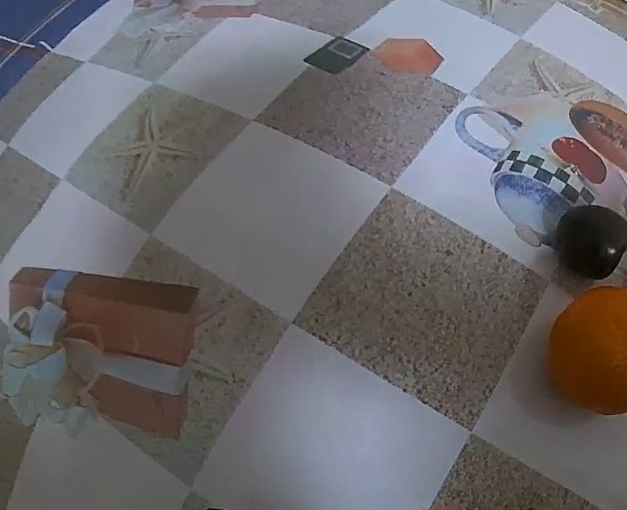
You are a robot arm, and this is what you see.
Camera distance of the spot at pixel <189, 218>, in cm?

16.6 cm

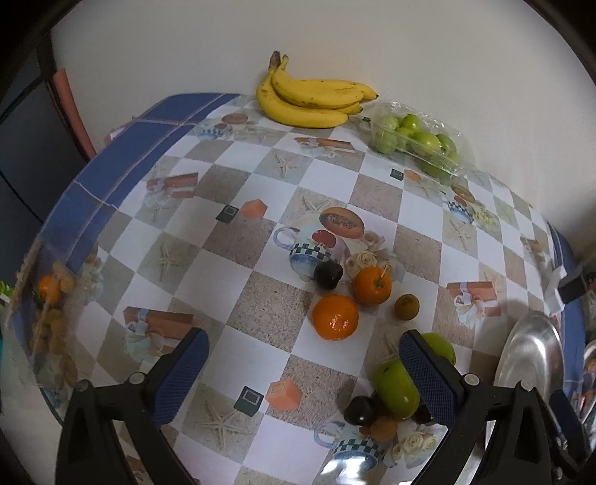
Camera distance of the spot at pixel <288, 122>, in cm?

34.2 cm

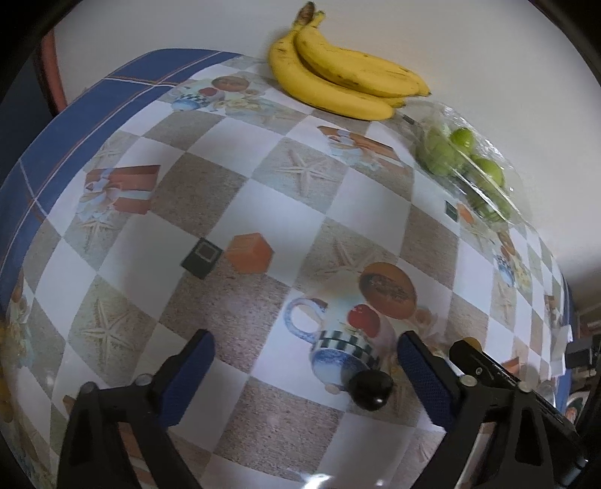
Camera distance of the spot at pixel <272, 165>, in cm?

17.9 cm

